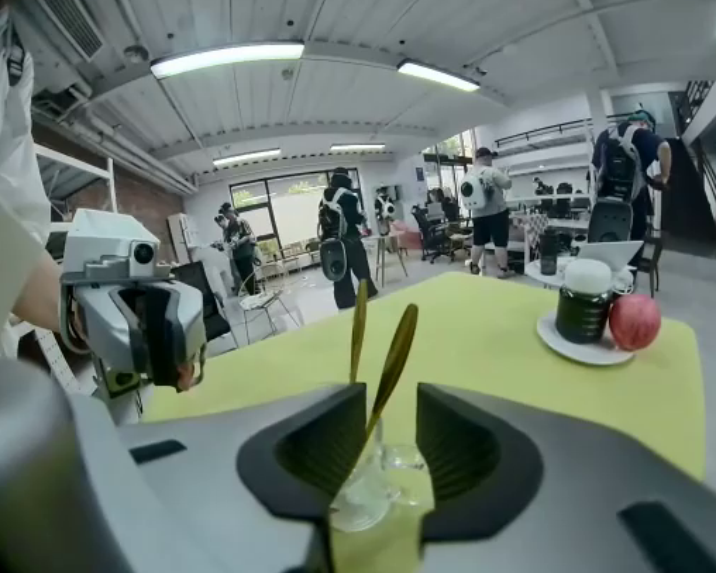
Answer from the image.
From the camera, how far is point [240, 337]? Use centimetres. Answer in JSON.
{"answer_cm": 229.9}
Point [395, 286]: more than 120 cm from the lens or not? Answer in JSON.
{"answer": true}
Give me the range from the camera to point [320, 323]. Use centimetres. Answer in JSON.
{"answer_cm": 46.9}
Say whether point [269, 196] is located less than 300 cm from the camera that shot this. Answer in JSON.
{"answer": false}
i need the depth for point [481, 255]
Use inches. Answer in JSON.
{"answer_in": 97.3}
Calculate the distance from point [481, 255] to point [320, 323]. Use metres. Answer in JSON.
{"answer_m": 2.664}
